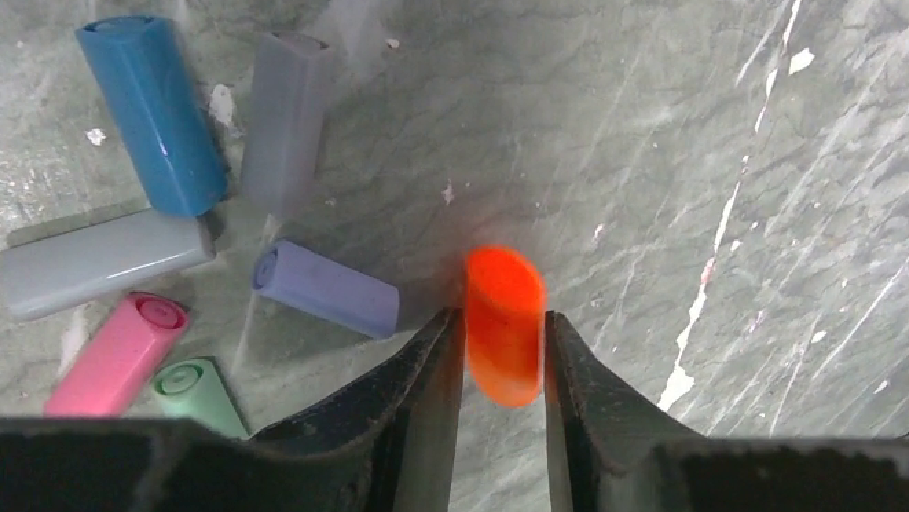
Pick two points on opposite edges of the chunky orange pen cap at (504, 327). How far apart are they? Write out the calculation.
Real size ≈ 3.9 cm
Edge pixels: (502, 405), (507, 248)
Size in the image = √((507 − 502)² + (405 − 248)²) = 157 px
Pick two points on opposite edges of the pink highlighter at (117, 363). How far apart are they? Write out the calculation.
Real size ≈ 1.3 cm
Edge pixels: (88, 343), (145, 384)
Size in the image = √((145 − 88)² + (384 − 343)²) = 70 px
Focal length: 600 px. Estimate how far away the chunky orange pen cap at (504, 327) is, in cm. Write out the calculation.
Depth = focal length × real size ÷ size in the image = 600 × 3.9 ÷ 157 = 14.9 cm
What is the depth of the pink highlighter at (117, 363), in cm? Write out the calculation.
Depth = focal length × real size ÷ size in the image = 600 × 1.3 ÷ 70 = 11.1 cm
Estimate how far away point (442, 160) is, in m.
0.129
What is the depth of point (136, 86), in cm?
8.8
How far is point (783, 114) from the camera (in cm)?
17.2
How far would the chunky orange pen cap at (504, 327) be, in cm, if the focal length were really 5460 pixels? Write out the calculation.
Depth = focal length × real size ÷ size in the image = 5460 × 3.9 ÷ 157 = 135.6 cm
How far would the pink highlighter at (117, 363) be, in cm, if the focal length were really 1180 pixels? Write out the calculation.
Depth = focal length × real size ÷ size in the image = 1180 × 1.3 ÷ 70 = 21.9 cm
